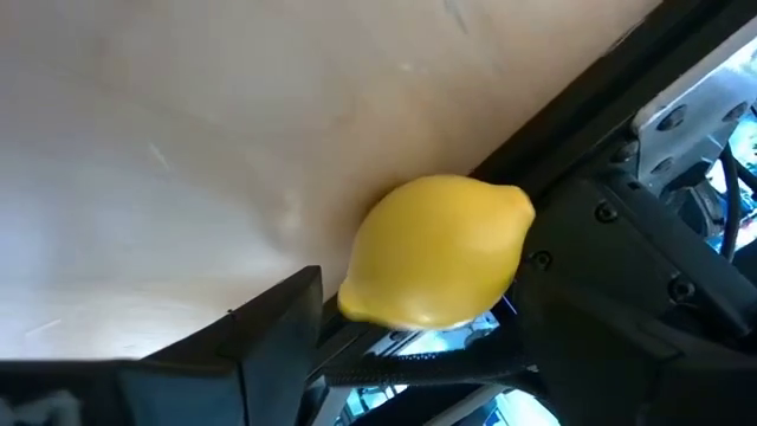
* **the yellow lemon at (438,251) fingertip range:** 1.0 cm
